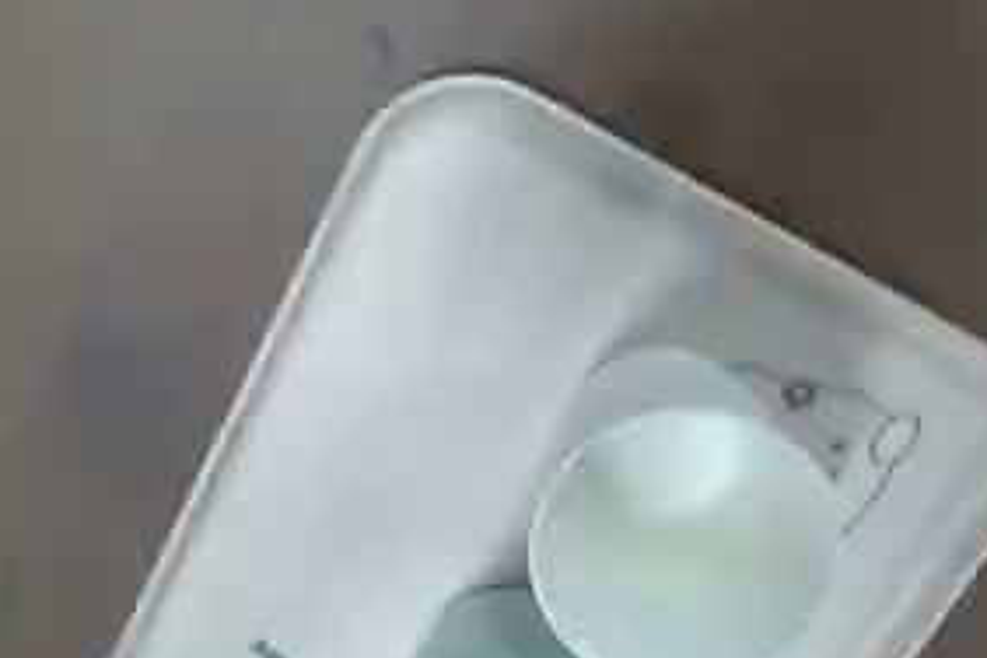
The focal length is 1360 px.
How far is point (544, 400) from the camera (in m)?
0.399
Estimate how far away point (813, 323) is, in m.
0.394
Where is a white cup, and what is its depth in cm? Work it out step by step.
Location: (729, 516)
Endpoints: (559, 468), (825, 601)
Size in pixels = sqrt((825 - 559)^2 + (601 - 468)^2) = 297 px
True size: about 8.0 cm
Distance from the camera = focal length * true size / size in pixels = 1360 * 8.0 / 297 = 36.6 cm
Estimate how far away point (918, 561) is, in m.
0.425
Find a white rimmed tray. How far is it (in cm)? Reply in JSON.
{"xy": [495, 246], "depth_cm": 38.1}
